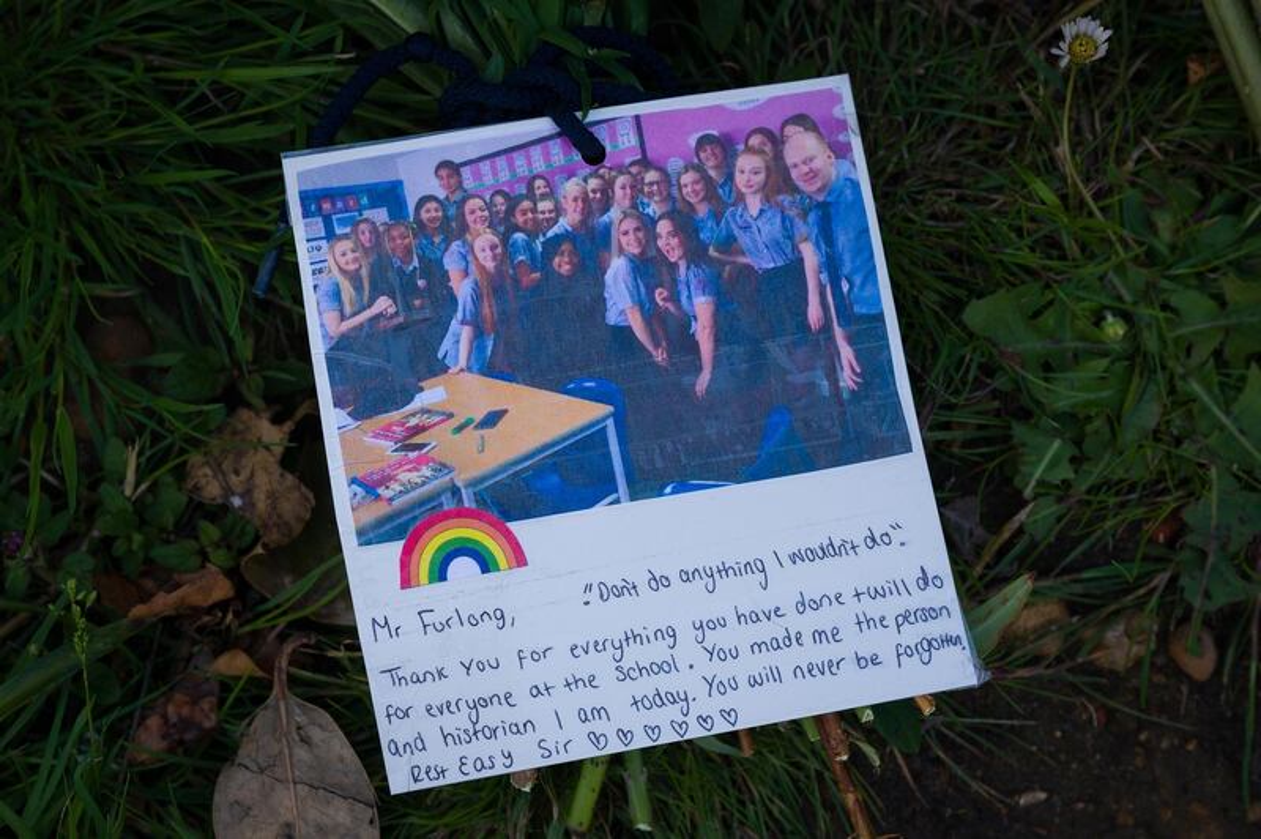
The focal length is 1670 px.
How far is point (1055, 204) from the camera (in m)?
0.598
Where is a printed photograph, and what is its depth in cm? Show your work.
Location: (599, 311)
Edges: (316, 339), (878, 283)
Span in the image = sqrt((878 - 316)^2 + (339 - 283)^2) = 565 px
Physical span: about 18.8 cm
Distance = focal length * physical span / span in the image = 1670 * 18.8 / 565 = 55.6 cm
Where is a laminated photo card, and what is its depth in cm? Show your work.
Location: (618, 429)
Edges: (517, 126), (719, 732)
Span in the image = sqrt((719 - 517)^2 + (732 - 126)^2) = 639 px
Physical span: about 21.1 cm
Distance = focal length * physical span / span in the image = 1670 * 21.1 / 639 = 55.1 cm
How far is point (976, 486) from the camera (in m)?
0.612
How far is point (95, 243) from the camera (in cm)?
58.9
